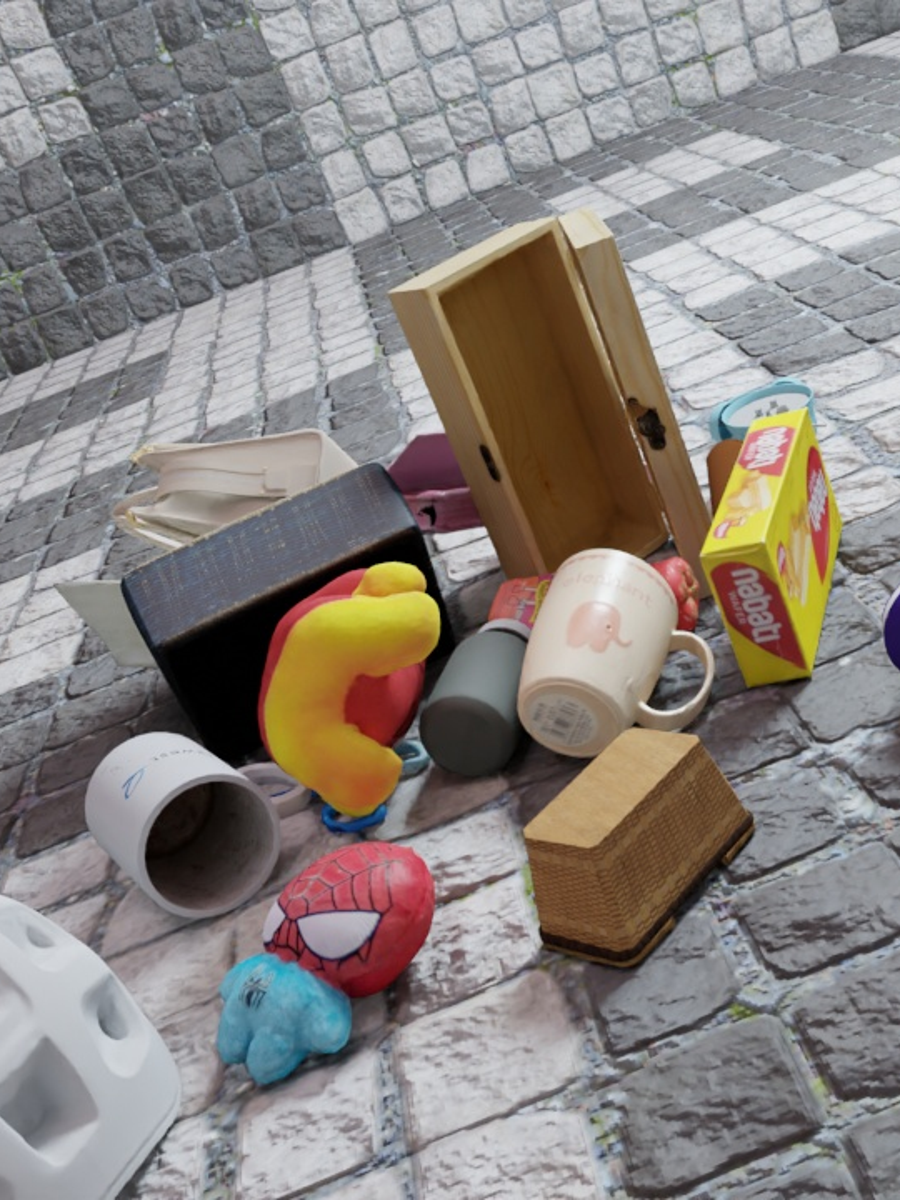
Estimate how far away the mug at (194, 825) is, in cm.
89.6
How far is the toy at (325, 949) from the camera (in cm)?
74.2
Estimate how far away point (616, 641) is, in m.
0.849
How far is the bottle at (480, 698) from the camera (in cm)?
92.8
